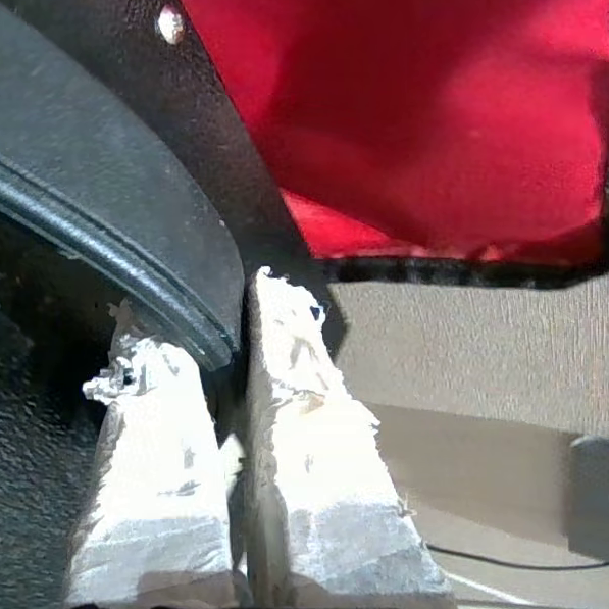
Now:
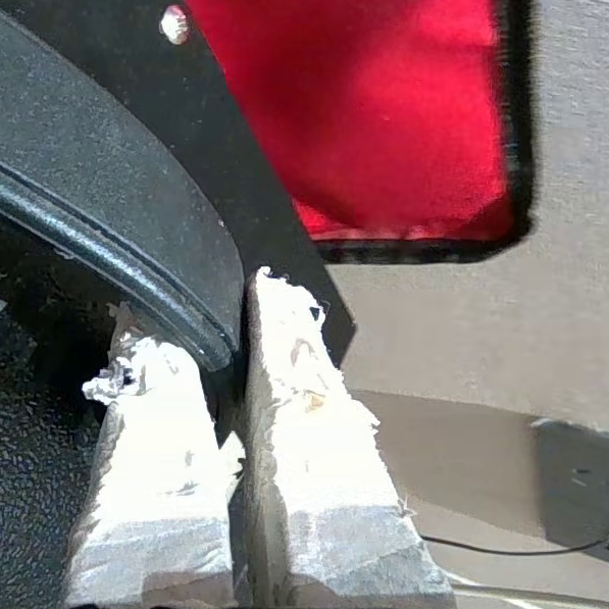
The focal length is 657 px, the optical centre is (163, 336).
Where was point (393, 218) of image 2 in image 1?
[465, 239]
